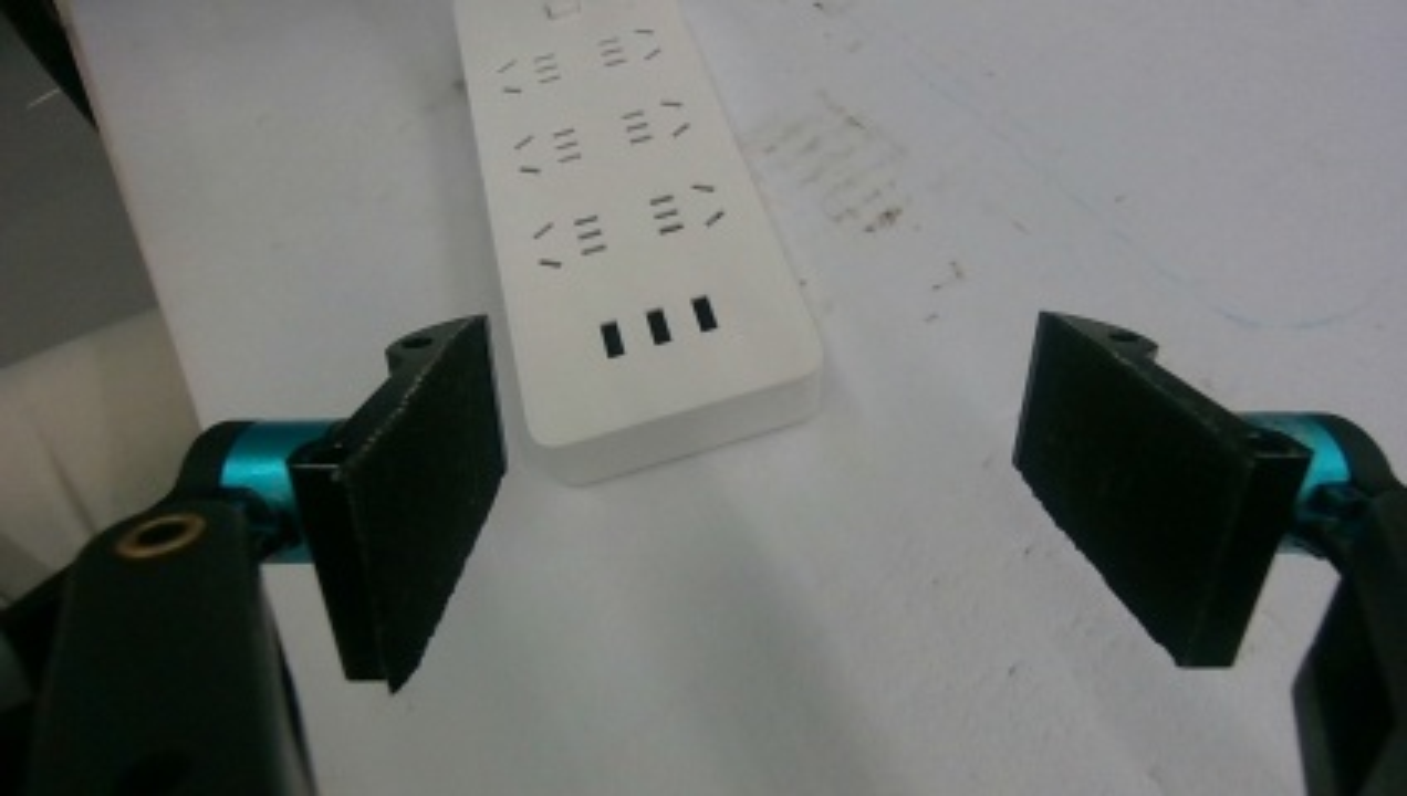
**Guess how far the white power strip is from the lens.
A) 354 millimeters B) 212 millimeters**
B

